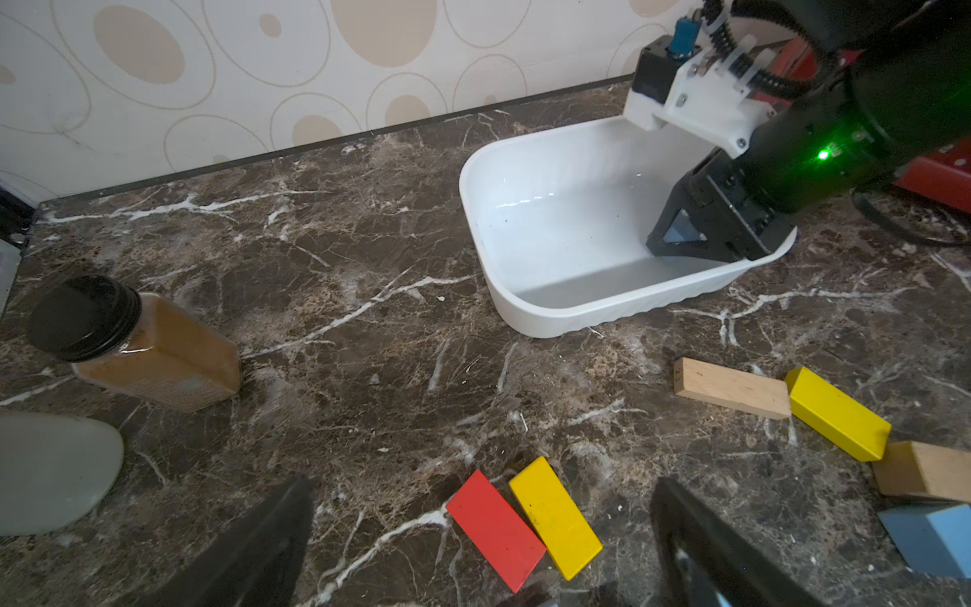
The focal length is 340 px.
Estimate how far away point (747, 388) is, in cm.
24.9
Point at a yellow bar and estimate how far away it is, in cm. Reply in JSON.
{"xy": [555, 517], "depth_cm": 21.2}
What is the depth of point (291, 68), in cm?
35.5
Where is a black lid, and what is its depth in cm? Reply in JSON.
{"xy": [81, 318], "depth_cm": 17.2}
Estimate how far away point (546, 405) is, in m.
0.257
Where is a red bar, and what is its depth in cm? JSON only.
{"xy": [496, 529], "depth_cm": 20.8}
